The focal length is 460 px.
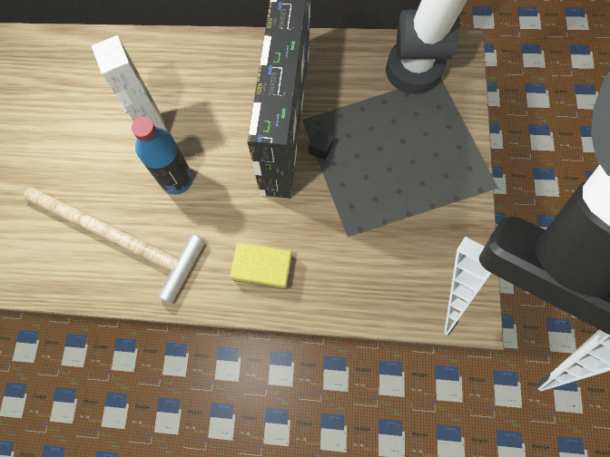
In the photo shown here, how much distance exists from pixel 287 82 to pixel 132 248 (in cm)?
35.6

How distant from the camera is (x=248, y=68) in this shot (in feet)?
2.76

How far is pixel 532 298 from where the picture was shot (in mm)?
1463

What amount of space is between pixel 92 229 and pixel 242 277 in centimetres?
26.5

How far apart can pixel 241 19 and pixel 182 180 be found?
2.146 ft

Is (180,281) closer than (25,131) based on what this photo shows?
Yes

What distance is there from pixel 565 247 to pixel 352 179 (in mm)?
469

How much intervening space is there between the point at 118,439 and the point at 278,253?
3.277 feet

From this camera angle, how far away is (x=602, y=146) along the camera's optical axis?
0.941 ft

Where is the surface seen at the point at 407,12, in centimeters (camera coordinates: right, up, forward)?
(15.6, 33.4, 72.1)

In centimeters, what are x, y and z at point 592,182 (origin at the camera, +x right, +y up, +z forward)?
(18.1, 2.9, 30.7)

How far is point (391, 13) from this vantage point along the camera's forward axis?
115.7 centimetres

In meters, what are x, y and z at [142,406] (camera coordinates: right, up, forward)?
(-0.496, -0.542, 1.352)

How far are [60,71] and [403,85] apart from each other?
2.103ft

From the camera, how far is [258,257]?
2.313ft

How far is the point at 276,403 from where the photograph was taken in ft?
4.46

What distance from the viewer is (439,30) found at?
0.68 m

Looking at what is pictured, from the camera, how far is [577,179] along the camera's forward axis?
1.58 m

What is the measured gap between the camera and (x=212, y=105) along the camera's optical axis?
0.82 meters
